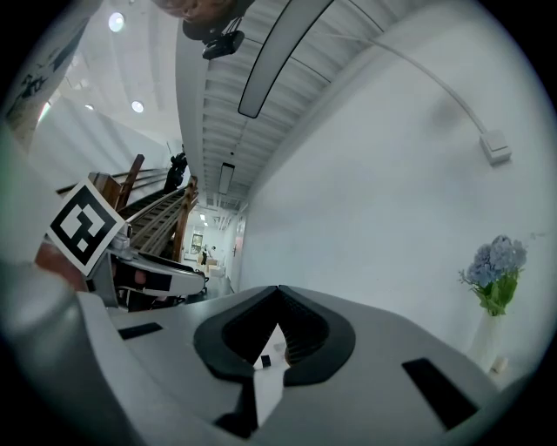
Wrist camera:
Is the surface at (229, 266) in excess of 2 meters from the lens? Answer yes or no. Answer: yes
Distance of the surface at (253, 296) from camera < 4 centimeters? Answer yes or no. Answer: no
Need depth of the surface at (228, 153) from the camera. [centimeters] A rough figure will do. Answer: Approximately 199 centimeters.
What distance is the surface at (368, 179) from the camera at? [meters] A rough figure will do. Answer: Approximately 0.52 meters.
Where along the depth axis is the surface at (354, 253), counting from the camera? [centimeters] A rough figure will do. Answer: About 53 centimeters.
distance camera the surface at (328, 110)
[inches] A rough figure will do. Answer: It's about 33 inches away.
